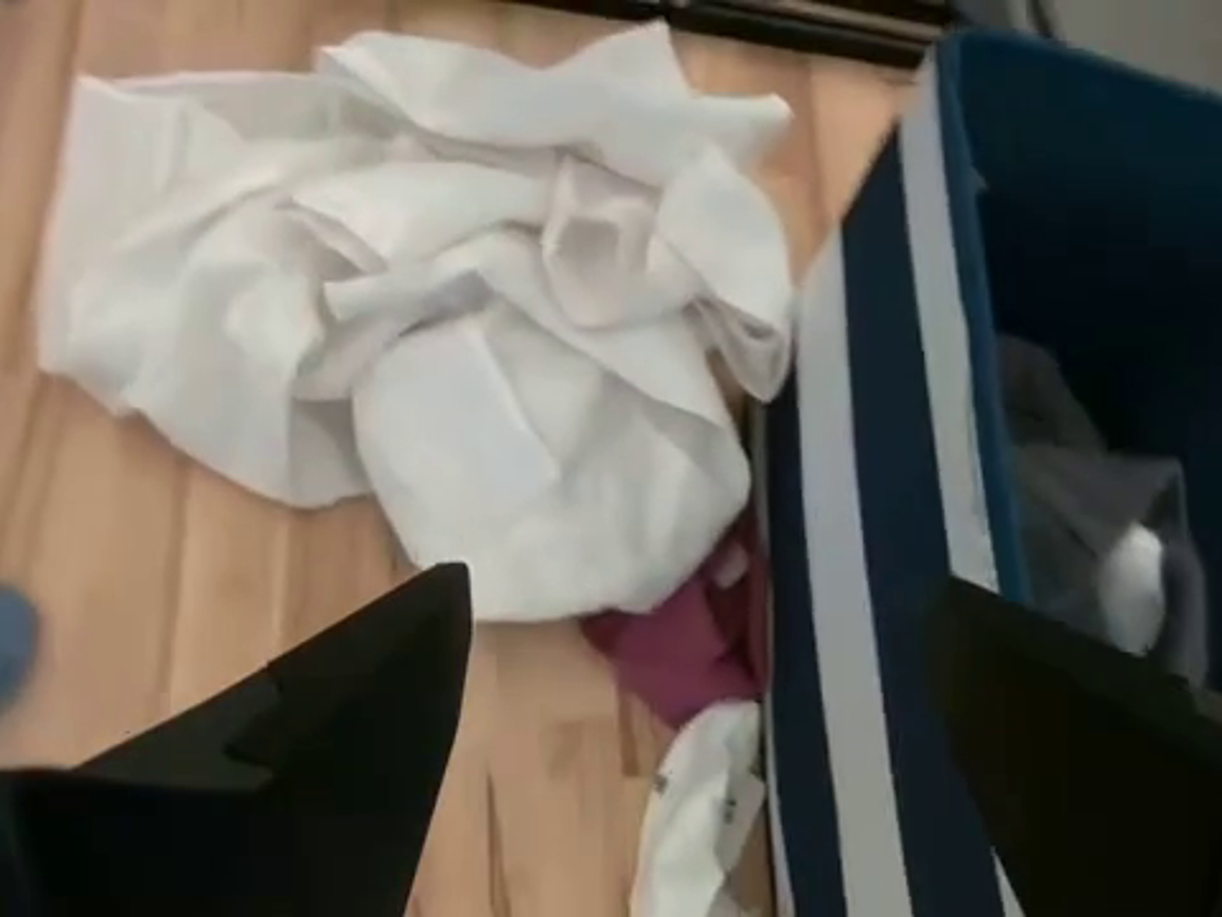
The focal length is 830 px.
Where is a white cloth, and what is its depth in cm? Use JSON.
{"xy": [411, 255], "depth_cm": 39.2}
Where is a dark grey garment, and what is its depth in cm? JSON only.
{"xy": [1095, 492], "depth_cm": 34.7}
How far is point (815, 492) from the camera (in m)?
0.390
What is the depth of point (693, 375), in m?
0.422
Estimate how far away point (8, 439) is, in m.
0.407
